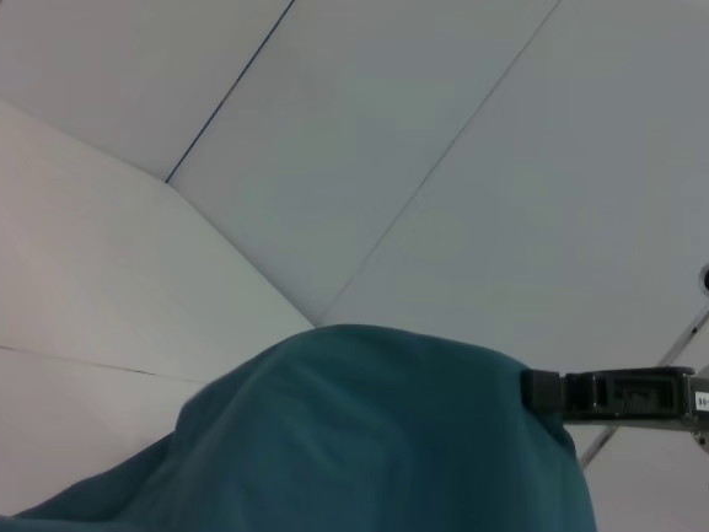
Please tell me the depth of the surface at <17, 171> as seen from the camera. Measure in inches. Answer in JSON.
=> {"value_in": 30.4}
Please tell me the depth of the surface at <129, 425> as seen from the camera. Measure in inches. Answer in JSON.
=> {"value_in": 18.4}
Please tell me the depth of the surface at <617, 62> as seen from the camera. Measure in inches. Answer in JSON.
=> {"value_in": 37.5}
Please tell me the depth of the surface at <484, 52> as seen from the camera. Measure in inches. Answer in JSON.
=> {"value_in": 41.2}
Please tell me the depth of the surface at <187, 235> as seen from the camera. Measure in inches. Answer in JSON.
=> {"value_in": 40.8}
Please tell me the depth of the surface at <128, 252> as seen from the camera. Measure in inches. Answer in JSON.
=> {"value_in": 30.7}
